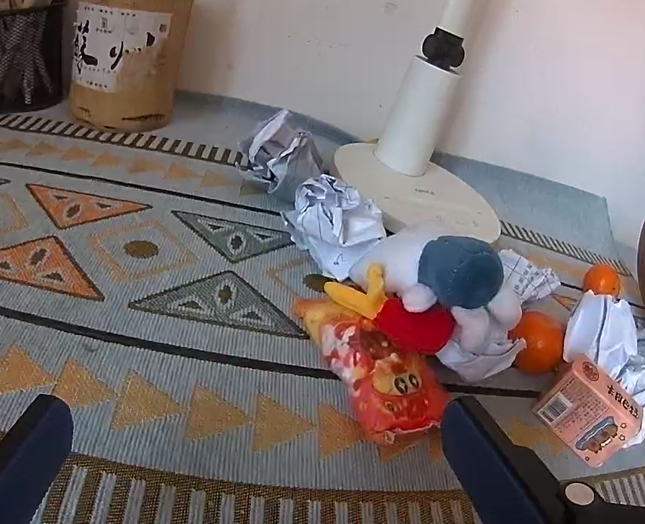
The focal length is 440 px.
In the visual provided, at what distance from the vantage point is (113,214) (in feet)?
0.787

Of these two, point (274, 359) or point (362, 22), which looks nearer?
point (274, 359)

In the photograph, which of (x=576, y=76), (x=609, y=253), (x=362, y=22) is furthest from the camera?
(x=609, y=253)

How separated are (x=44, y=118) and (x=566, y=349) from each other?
425 millimetres

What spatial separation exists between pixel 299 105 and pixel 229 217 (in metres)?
0.199

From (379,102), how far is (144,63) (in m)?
0.232

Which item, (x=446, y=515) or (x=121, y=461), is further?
(x=446, y=515)

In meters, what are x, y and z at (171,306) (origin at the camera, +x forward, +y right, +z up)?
(0.199, -0.071, -0.021)

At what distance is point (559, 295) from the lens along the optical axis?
0.343 meters

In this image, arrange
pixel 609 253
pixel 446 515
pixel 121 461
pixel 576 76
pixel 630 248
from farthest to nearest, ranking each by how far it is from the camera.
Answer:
1. pixel 630 248
2. pixel 609 253
3. pixel 576 76
4. pixel 446 515
5. pixel 121 461

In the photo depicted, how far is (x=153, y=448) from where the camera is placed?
0.463 feet

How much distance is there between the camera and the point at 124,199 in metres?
0.254

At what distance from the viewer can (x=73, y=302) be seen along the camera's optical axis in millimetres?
179

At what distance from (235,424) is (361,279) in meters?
0.094

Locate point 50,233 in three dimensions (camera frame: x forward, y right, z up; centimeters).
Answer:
(20.8, -14.7, 1.6)

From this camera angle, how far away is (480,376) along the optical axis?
0.206 metres

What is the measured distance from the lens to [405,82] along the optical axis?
1.158ft

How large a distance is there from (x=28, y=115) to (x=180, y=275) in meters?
0.242

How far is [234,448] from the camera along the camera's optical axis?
0.153 meters

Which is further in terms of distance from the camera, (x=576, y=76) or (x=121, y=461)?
(x=576, y=76)

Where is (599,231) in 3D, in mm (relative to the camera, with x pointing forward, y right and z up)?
(497, 366, 41)

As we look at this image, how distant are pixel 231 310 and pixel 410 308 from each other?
0.085 m

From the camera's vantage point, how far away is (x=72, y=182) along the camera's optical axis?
0.825 ft
